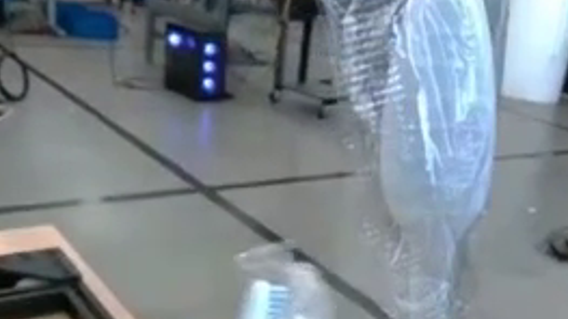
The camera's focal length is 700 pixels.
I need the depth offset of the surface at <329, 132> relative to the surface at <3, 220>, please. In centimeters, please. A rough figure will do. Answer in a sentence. The surface at <329, 132> is farther from the camera than the surface at <3, 220> by 183 cm.
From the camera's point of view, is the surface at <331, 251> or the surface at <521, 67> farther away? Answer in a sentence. Of the surface at <521, 67> and the surface at <331, 251>, the more distant from the viewpoint is the surface at <521, 67>.
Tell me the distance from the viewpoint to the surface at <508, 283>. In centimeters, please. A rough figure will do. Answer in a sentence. The surface at <508, 283> lies at roughly 272 cm from the camera.
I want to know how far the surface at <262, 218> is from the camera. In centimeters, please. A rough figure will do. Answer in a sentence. Relative to the camera, the surface at <262, 218> sits at a depth of 311 cm.
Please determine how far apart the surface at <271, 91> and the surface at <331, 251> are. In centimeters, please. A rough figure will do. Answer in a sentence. Measured in 3D, the distance from the surface at <271, 91> to the surface at <331, 251> is 269 cm.
